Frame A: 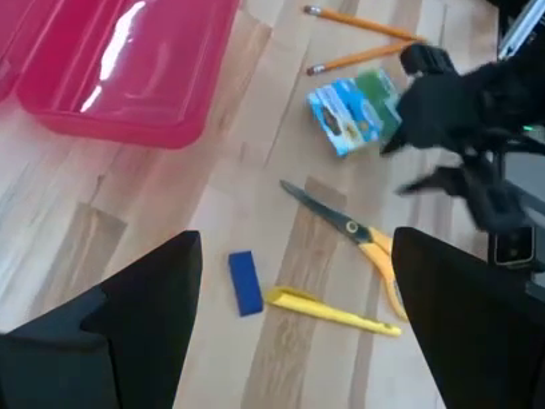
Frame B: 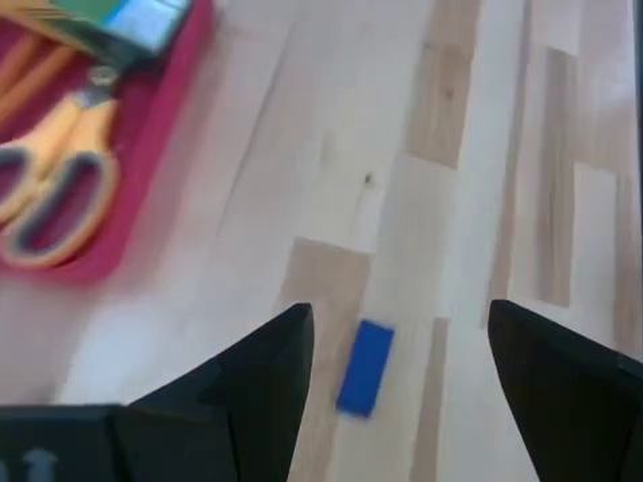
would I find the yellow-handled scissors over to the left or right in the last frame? left
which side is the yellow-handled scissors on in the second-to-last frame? right
